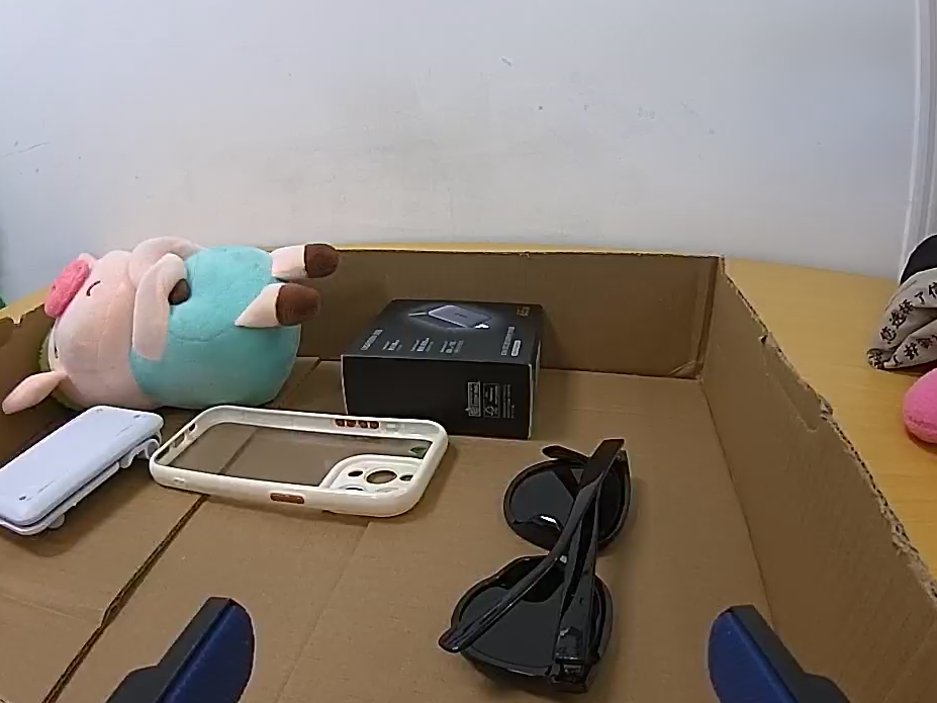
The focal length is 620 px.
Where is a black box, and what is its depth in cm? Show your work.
Position in the image: (451, 365)
Edges: (343, 356), (538, 373)
Size in the image = √((538 - 343)² + (373 - 356)²) = 196 px
Physical size ≈ 10.2 cm
Depth = focal length × physical size / size in the image = 620 × 10.2 / 196 = 32.3 cm
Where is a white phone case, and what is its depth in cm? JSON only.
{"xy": [304, 461], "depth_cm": 31.1}
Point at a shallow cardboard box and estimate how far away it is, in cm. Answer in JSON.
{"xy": [860, 542], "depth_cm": 14.9}
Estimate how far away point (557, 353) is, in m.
0.41
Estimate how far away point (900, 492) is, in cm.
28.6
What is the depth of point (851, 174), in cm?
72.0
